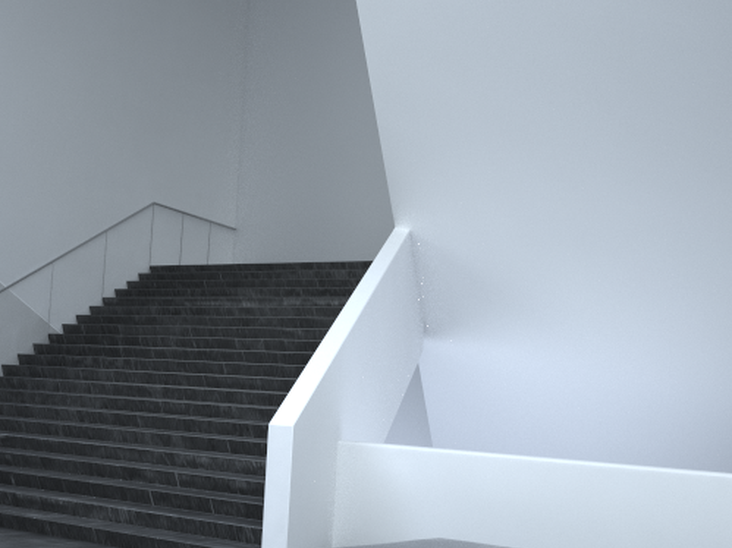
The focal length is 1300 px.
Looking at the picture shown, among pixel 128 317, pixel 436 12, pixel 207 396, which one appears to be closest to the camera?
pixel 436 12

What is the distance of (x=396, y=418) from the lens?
2289 cm

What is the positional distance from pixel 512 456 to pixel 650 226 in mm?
3564

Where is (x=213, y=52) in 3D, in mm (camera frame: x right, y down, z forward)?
(-2894, -4215, 24472)

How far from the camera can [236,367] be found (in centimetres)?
1616

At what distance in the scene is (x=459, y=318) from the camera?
58.1 feet

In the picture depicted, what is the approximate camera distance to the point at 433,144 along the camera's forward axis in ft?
49.9

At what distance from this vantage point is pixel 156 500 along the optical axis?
12812 millimetres

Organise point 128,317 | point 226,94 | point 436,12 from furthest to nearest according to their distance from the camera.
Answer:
point 226,94
point 128,317
point 436,12

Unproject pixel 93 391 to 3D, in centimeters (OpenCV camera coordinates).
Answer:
(-352, 152, 1661)

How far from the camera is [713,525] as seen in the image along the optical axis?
10.7 metres

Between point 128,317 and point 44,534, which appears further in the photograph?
point 128,317

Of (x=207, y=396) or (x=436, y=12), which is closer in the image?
(x=436, y=12)

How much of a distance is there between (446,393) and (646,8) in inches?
345

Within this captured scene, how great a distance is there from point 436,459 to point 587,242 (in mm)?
3861

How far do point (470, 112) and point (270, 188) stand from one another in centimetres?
1112

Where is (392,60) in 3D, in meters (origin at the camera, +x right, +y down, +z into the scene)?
(0.29, -2.38, 14.53)

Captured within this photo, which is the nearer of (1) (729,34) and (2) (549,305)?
(1) (729,34)

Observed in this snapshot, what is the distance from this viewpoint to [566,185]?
47.1 feet

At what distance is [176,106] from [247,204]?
3027 mm

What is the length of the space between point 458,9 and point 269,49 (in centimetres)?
1265

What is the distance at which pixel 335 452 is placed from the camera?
12769mm

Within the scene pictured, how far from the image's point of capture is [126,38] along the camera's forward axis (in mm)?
21377
